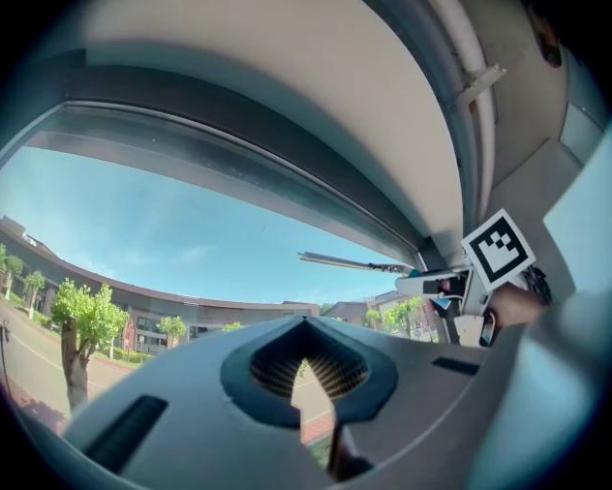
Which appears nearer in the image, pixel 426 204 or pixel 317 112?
pixel 317 112

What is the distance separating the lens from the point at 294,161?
30.3 cm

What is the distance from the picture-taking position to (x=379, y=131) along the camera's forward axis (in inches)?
11.26

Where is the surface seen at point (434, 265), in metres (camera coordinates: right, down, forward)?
(0.819, 0.132, 0.748)

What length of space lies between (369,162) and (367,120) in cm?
12.3

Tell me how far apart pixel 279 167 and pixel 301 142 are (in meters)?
0.078

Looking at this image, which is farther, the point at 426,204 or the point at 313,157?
the point at 426,204

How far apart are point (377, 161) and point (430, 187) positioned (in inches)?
11.47

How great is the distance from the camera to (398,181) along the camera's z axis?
1.411ft

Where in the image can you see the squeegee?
(351, 261)

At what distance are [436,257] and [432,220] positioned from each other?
0.277 metres

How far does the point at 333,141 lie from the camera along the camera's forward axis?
1.043ft

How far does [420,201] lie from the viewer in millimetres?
521

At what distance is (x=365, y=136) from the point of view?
30.1 cm

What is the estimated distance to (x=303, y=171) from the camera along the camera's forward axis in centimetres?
32.7

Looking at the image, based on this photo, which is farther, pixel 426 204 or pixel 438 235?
pixel 438 235

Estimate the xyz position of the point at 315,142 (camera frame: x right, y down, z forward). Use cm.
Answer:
(2.3, -24.9, 31.1)

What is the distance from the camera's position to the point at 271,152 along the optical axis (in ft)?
0.903
